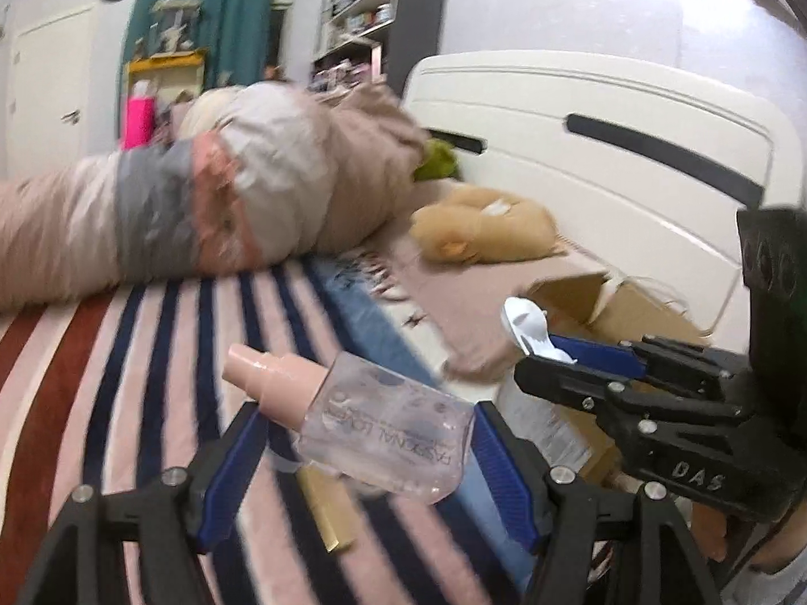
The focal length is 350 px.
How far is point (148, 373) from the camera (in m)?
0.379
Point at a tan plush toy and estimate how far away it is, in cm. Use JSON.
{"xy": [475, 225], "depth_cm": 55.9}
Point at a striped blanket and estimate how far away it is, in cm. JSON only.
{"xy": [105, 389], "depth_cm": 33.7}
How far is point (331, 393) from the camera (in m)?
0.106
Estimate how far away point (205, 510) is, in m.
0.067
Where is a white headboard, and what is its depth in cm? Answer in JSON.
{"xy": [654, 220], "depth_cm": 51.4}
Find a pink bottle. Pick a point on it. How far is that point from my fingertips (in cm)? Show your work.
Where the fingertips would meet: at (368, 404), depth ≈ 13.1 cm
Pink bottle: at (358, 417), depth ≈ 10.2 cm
Ahead = object depth - fingertip depth = 10.2 - 13.1 = -2.9 cm
Right of the fingertips ≈ -0.3 cm
Down from the fingertips ≈ -0.3 cm
Distance = sqrt(ahead^2 + right^2 + down^2) = sqrt((-2.9)^2 + (-0.3)^2 + (-0.3)^2) = 2.9 cm
